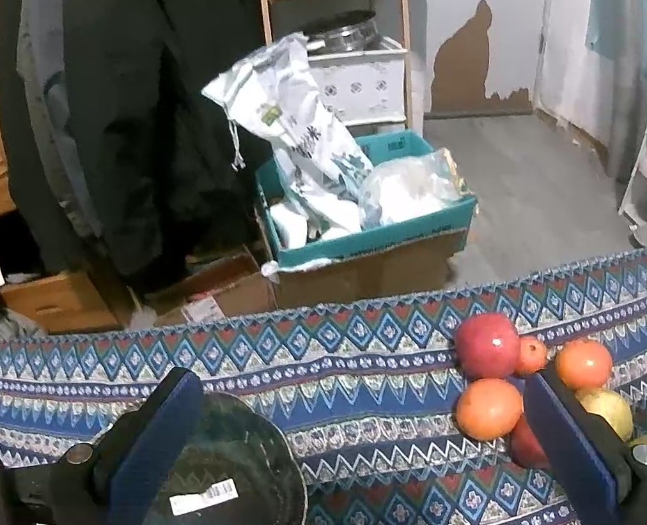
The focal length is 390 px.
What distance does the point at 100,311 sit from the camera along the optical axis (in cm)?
87.3

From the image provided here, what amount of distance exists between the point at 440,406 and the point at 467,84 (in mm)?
1663

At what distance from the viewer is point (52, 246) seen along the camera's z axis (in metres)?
0.623

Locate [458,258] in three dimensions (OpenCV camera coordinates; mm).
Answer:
(370, -11, 1039)

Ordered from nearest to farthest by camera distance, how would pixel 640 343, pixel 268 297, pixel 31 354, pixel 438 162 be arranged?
pixel 640 343, pixel 31 354, pixel 438 162, pixel 268 297

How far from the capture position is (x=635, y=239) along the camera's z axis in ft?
3.212

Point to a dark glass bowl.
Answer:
[223, 515]

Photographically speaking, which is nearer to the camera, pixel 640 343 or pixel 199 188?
pixel 640 343

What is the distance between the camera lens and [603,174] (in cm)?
129.1

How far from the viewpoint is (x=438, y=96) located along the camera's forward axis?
164.0cm

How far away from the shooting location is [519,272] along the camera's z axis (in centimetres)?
97.6

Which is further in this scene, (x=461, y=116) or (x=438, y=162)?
(x=461, y=116)

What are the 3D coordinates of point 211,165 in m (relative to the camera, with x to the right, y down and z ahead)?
(-0.197, -0.169, 0.655)

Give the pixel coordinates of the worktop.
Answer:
(363, 376)

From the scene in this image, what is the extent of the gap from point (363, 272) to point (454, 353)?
0.273 metres

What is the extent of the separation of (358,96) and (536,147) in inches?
43.24

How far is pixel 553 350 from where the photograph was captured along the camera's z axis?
404mm

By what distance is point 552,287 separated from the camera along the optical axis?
17.55 inches

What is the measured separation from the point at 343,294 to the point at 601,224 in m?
0.995
